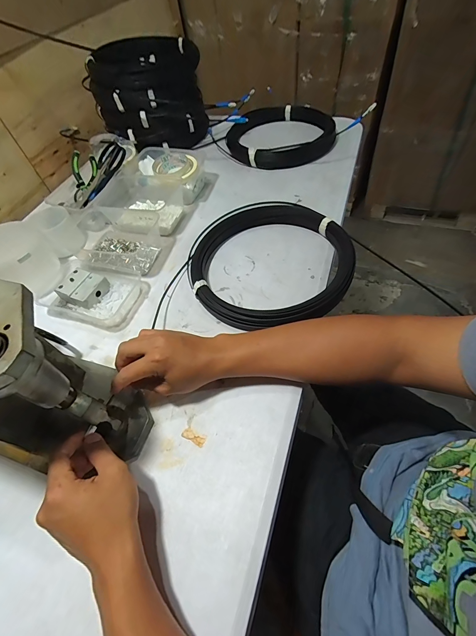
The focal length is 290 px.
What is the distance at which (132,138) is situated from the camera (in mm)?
777

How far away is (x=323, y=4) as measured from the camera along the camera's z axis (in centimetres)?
107.2

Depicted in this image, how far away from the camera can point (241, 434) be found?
0.379m

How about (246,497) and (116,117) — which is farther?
(116,117)

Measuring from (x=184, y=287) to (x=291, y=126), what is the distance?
0.652 metres

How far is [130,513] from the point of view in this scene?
292mm

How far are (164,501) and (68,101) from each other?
1103 millimetres

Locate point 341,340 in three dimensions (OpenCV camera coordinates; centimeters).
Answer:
(12.8, 2.8, 36.3)

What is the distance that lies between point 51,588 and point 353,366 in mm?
416

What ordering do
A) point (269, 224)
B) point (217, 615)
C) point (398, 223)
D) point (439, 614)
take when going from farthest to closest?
1. point (398, 223)
2. point (269, 224)
3. point (217, 615)
4. point (439, 614)

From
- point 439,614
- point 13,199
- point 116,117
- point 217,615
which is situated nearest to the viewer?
point 439,614

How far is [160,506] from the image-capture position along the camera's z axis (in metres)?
0.349

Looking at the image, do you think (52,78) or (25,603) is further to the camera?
(52,78)

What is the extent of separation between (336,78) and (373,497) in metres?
1.483

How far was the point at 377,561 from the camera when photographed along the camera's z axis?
344 millimetres

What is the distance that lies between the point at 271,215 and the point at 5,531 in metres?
0.623

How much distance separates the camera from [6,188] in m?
0.802

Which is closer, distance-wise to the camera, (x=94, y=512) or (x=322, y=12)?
(x=94, y=512)

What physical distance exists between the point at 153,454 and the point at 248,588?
17.7cm

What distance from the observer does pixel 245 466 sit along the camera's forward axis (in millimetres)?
359

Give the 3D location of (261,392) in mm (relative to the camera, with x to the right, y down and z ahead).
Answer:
(33, 103, 408)

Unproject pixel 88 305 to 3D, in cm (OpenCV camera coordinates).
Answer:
(-26.9, -2.3, 53.2)

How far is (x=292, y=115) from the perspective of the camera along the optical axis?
2.782 feet
